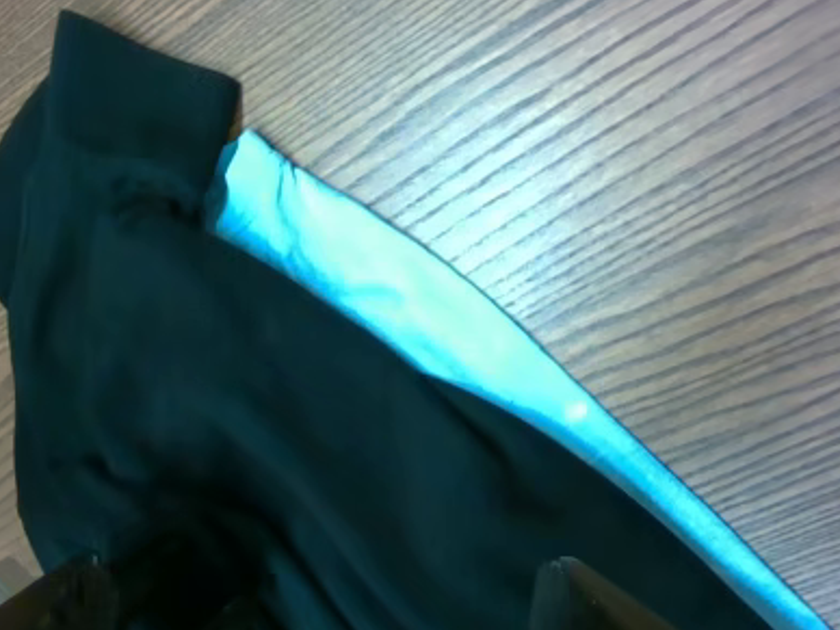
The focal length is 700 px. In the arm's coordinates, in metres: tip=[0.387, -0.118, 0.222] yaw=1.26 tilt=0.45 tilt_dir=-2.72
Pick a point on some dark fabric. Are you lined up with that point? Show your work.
Dark fabric: pixel (228, 423)
Going straight down, the gripper lands at: (482, 366)
Error right in the picture ≈ -0.117 m
Error up in the picture ≈ -0.031 m
Picture right, in the arm's axes = (cos(yaw), sin(yaw)) = (cos(1.26), sin(1.26)) = (0.306, 0.952)
Picture up, in the arm's axes = (-sin(yaw), cos(yaw)) = (-0.952, 0.306)
Move = error right × picture right + error up × picture up = -0.117 × (0.306, 0.952) + (-0.031) × (-0.952, 0.306) = (-0.006, -0.121) m
Target = tip + move = (0.387, -0.118) + (-0.006, -0.121) = (0.381, -0.239) m
Length of the move = √((-0.006)² + (-0.121)²) = 0.121 m
Lined up (within 0.02 m)? 0.121 ≥ 0.02, so no
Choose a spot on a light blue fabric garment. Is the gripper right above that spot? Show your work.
Light blue fabric garment: pixel (291, 221)
Going straight down, the gripper lands at: (482, 366)
Error right in the picture ≈ -0.091 m
Error up in the picture ≈ 0.065 m
Picture right, in the arm's axes = (cos(yaw), sin(yaw)) = (cos(1.26), sin(1.26)) = (0.306, 0.952)
Picture up, in the arm's axes = (-sin(yaw), cos(yaw)) = (-0.952, 0.306)
Move = error right × picture right + error up × picture up = -0.091 × (0.306, 0.952) + 0.065 × (-0.952, 0.306) = (-0.090, -0.067) m
Target = tip + move = (0.387, -0.118) + (-0.090, -0.067) = (0.297, -0.185) m
Length of the move = √((-0.090)² + (-0.067)²) = 0.112 m
Lined up (within 0.02 m)? 0.112 ≥ 0.02, so no
